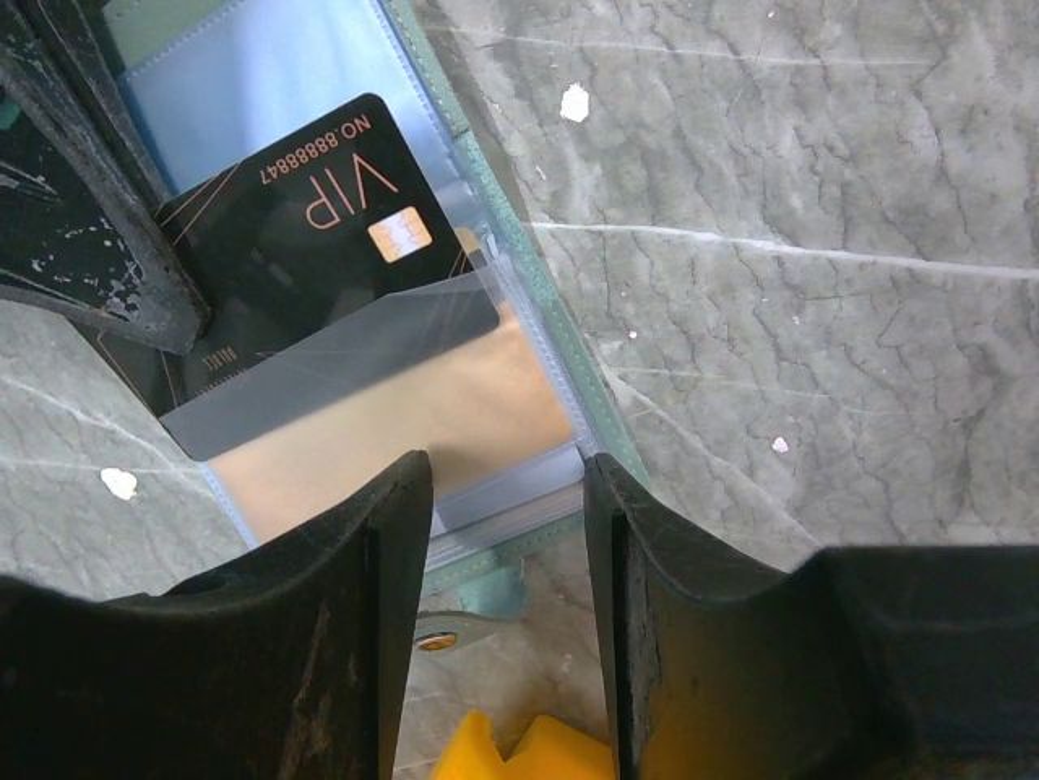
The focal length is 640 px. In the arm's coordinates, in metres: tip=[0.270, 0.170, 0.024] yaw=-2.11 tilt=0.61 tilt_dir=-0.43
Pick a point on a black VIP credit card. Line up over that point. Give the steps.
Black VIP credit card: at (327, 223)
Where the gripper would land: (518, 457)
Offset right in the picture ~ -0.039 m
Offset up in the picture ~ 0.053 m
Picture right, in the arm's axes = (cos(yaw), sin(yaw)) = (cos(-2.11), sin(-2.11)) = (-0.513, -0.858)
Picture up, in the arm's axes = (-sin(yaw), cos(yaw)) = (0.858, -0.513)
Move = offset right * picture right + offset up * picture up = -0.039 * (-0.513, -0.858) + 0.053 * (0.858, -0.513) = (0.065, 0.006) m
New position = tip + move = (0.270, 0.170) + (0.065, 0.006) = (0.335, 0.176) m
Distance to move = sqrt(0.065**2 + 0.006**2) = 0.065 m
Lined up before moving (within 0.02 m)? 0.065 >= 0.02, so no
